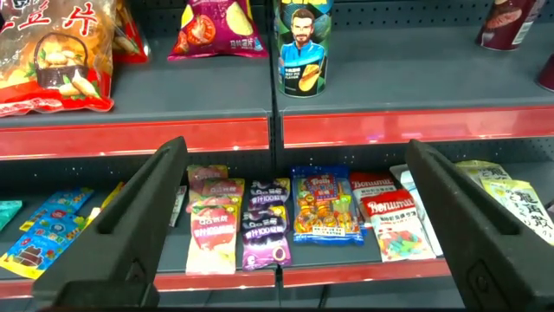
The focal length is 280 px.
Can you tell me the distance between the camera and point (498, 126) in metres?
0.358

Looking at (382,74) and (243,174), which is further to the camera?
(243,174)

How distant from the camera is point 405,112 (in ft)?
1.132

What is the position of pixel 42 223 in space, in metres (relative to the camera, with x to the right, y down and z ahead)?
(-0.611, 0.154, 0.718)

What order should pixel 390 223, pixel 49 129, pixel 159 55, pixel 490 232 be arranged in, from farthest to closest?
pixel 390 223 > pixel 159 55 > pixel 49 129 > pixel 490 232

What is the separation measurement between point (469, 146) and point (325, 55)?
0.703 meters

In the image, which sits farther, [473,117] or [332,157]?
[332,157]

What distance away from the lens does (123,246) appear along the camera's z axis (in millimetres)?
71

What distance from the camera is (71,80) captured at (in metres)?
0.350

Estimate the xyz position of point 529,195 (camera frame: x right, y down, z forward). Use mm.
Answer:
(665, 85, 751)

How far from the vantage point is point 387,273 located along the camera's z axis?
64.1 cm

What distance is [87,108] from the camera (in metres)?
0.363

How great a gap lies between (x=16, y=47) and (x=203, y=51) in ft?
0.808

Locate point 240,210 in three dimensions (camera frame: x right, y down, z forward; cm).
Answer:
(-10.0, 12.0, 71.8)

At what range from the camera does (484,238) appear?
0.256 feet

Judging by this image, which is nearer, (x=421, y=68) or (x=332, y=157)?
(x=421, y=68)

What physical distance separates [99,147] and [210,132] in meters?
0.144

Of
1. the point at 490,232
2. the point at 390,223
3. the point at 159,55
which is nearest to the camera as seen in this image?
the point at 490,232

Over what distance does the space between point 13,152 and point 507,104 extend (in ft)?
2.058

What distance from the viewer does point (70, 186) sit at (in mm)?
792

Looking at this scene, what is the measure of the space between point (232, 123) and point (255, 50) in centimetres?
18.6

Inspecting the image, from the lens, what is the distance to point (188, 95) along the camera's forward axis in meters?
0.380

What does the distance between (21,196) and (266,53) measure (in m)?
0.828
